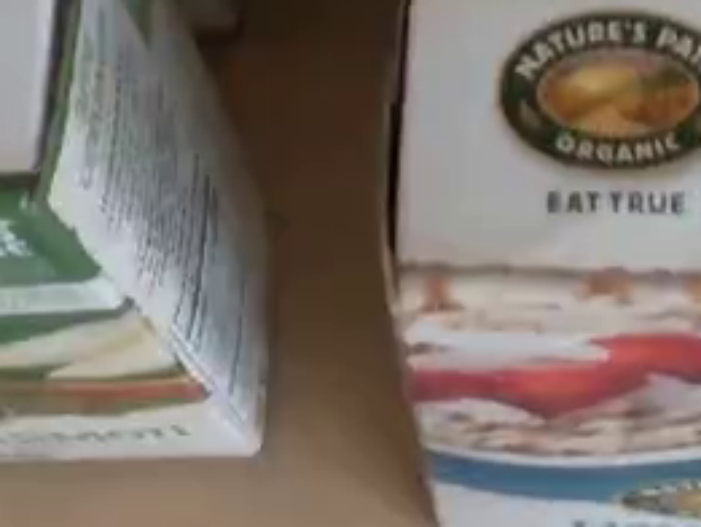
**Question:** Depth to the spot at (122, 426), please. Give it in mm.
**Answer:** 338 millimeters

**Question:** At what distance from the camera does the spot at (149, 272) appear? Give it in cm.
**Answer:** 25.8 centimeters

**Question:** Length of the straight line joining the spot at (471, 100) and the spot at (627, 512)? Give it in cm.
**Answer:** 14.3 centimeters

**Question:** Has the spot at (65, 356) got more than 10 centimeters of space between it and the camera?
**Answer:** yes

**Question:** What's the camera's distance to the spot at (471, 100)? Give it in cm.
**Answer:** 19.9 centimeters

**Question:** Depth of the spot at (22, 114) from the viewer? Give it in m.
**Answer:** 0.205 meters

